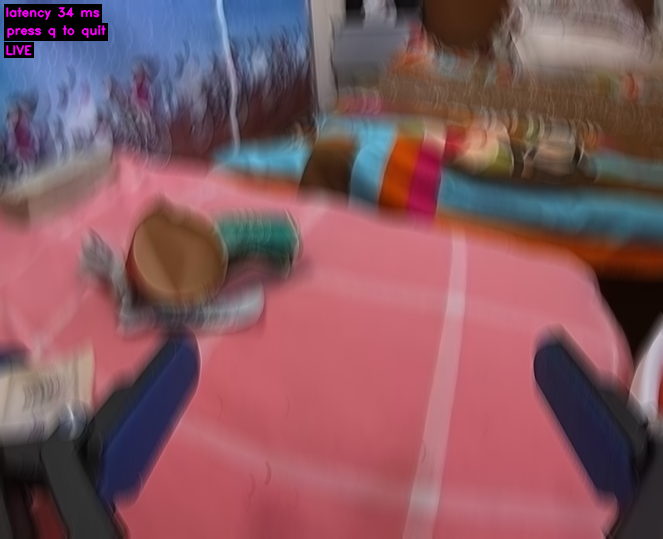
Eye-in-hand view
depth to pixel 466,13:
182.2 centimetres.
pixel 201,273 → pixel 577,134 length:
91.8 centimetres.
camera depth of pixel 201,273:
19.8 centimetres.
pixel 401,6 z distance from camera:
188.6 centimetres.
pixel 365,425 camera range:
14.5 centimetres.
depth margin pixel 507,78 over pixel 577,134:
59.5 centimetres.
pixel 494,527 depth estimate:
10.7 centimetres.
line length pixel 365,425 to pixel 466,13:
235.4 centimetres.
